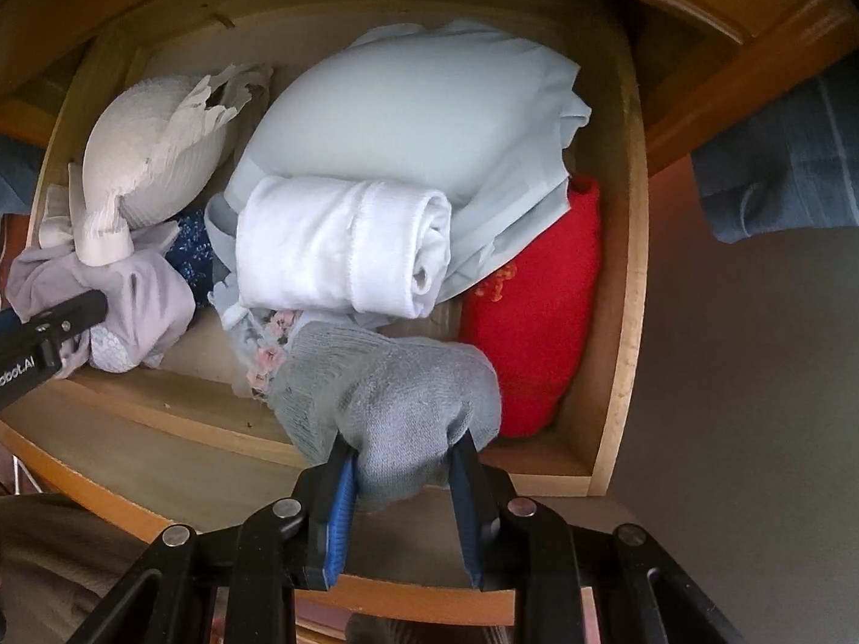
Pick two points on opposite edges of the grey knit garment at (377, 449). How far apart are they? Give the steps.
Real size ≈ 5.4 cm
Edge pixels: (368, 509), (395, 339)
Size in pixels = √((395 − 368)² + (509 − 339)²) = 172 px
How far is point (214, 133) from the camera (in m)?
0.141
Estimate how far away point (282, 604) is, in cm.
5.2
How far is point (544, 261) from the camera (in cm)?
14.1
